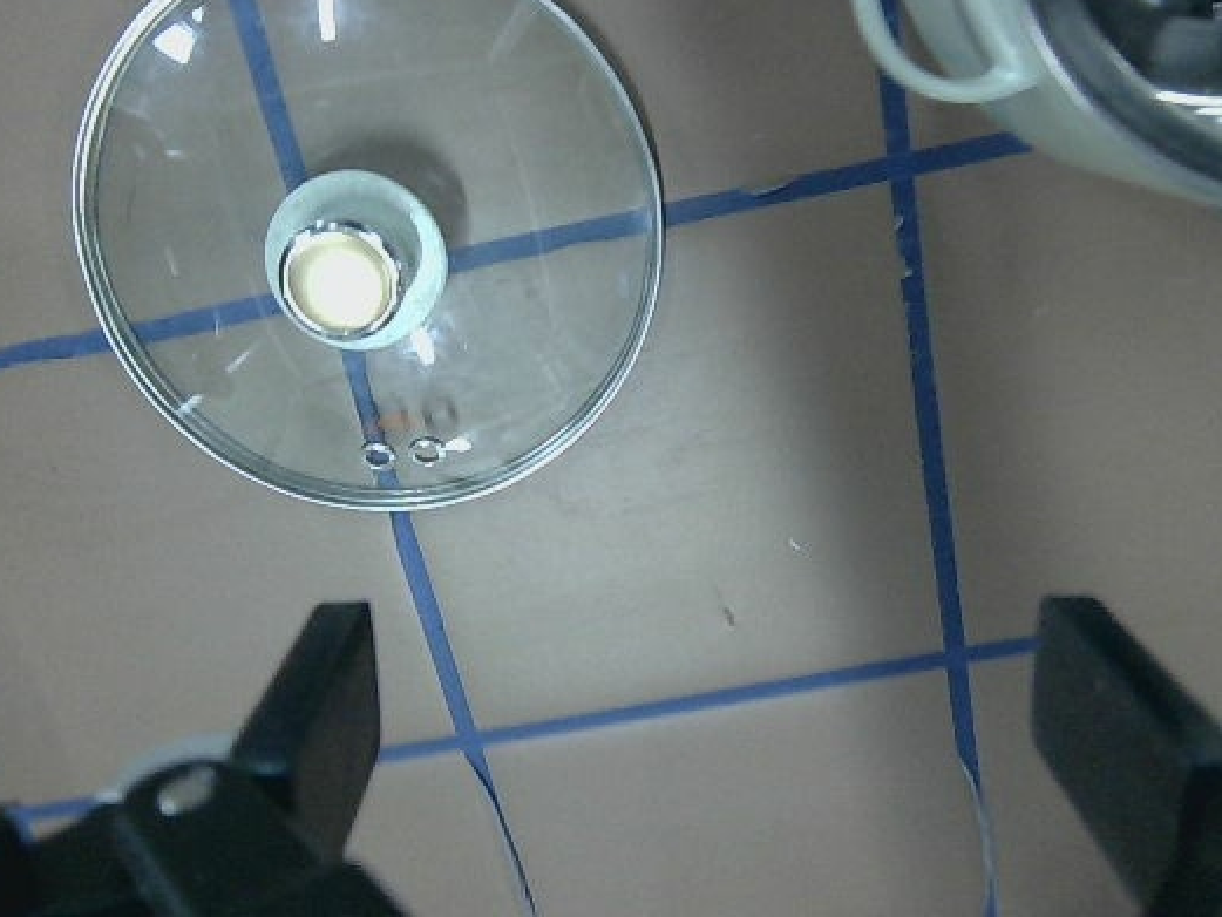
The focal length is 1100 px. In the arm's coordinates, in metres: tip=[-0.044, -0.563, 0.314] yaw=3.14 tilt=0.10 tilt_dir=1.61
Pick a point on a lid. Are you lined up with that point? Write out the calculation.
Lid: at (367, 200)
Spot straight below the gripper: (665, 223)
Offset right in the image ≈ -0.108 m
Offset up in the image ≈ 0.020 m
Image right, in the arm's axes = (cos(yaw), sin(yaw)) = (cos(3.14), sin(3.14)) = (-1.000, 0.002)
Image up, in the arm's axes = (-sin(yaw), cos(yaw)) = (-0.002, -1.000)
Move = offset right · image right + offset up · image up = -0.108 · (-1.000, 0.002) + 0.020 · (-0.002, -1.000) = (0.108, -0.020) m
Target = tip + move = (-0.044, -0.563) + (0.108, -0.020) = (0.064, -0.583) m
Length of the move = √(0.108² + (-0.020)²) = 0.110 m
Lined up (within 0.02 m)? 0.110 ≥ 0.02, so no
